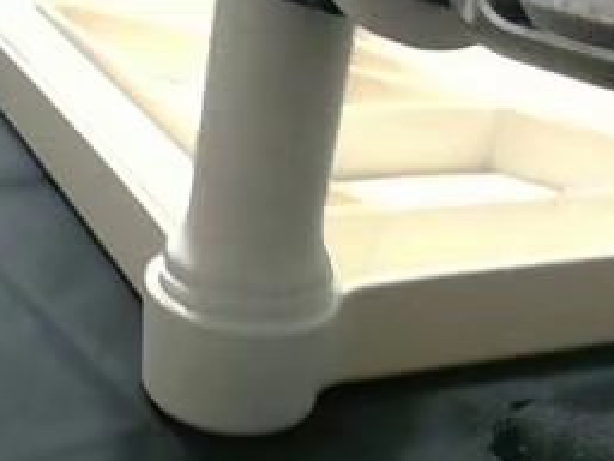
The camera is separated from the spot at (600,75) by 15.5 cm.
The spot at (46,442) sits 26.1 cm from the camera.
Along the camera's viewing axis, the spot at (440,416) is 30.2 cm out.
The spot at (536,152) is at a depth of 50.7 cm.
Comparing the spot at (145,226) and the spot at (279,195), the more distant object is the spot at (145,226).
